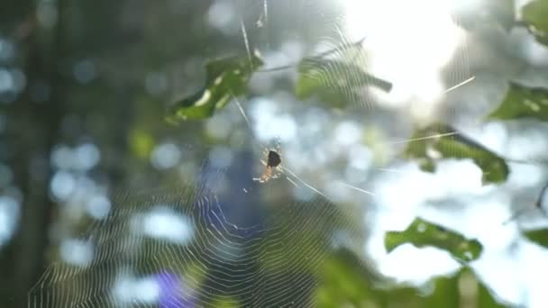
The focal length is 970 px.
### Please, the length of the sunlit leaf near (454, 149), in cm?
Roughly 5.0 centimeters at its longest.

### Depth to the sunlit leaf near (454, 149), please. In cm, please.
The depth is 46.7 centimeters.

